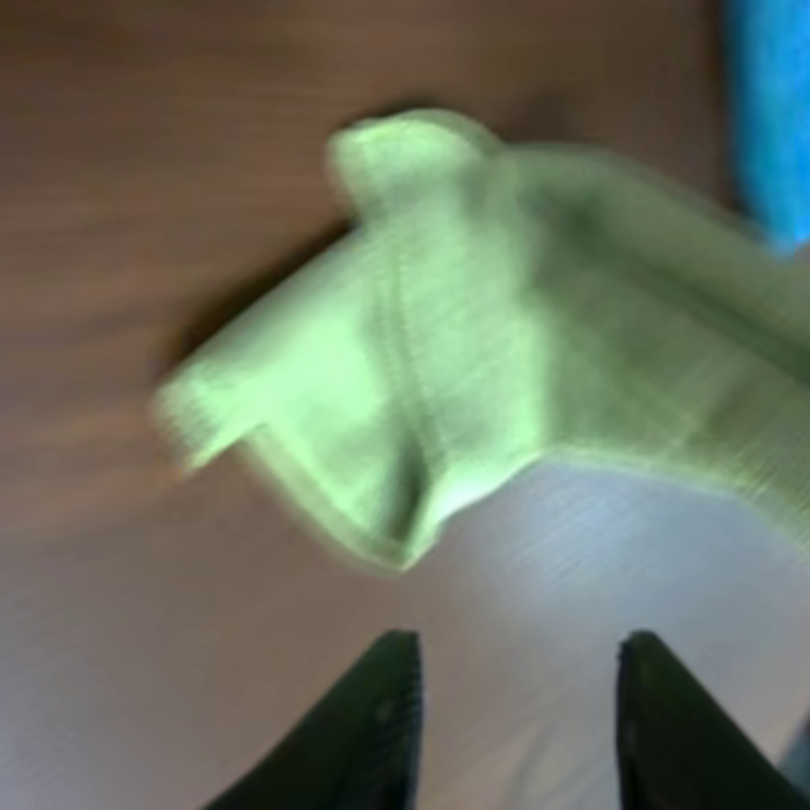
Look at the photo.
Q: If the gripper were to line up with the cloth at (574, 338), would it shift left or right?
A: Hmm, right.
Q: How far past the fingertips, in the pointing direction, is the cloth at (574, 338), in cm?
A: 16.7 cm from the fingertips.
